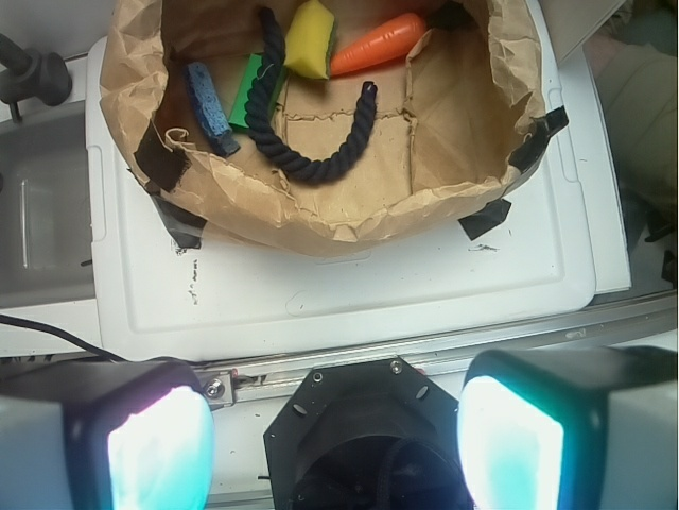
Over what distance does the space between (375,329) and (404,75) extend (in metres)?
0.21

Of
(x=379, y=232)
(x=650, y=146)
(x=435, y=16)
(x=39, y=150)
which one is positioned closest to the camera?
(x=379, y=232)

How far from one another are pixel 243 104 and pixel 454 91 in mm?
175

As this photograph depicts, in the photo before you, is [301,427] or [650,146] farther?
[650,146]

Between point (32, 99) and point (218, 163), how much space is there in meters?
0.31

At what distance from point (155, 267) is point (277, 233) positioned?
0.17 m

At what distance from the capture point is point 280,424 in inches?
10.94

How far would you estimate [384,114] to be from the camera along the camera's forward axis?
0.29m

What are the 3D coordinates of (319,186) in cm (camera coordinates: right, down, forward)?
(-0.2, -6.0, 28.5)

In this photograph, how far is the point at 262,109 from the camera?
10.11 inches

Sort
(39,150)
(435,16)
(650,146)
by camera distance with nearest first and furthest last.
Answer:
(435,16) → (39,150) → (650,146)

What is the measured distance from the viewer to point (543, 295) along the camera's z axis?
0.914 ft

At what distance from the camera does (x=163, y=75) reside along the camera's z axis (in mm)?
190

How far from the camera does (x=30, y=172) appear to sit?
12.48 inches

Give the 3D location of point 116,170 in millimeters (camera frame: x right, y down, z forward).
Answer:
(-182, -79, 300)

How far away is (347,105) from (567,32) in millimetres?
187

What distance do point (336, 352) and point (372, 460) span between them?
9.3cm

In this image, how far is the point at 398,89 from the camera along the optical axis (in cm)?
29.1

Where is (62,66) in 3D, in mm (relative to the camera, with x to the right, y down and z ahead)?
(-246, -183, 303)

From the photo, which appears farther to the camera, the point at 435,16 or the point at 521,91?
the point at 435,16

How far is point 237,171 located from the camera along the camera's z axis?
0.16 metres

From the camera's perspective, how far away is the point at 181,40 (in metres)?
0.27

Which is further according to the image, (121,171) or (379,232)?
(121,171)
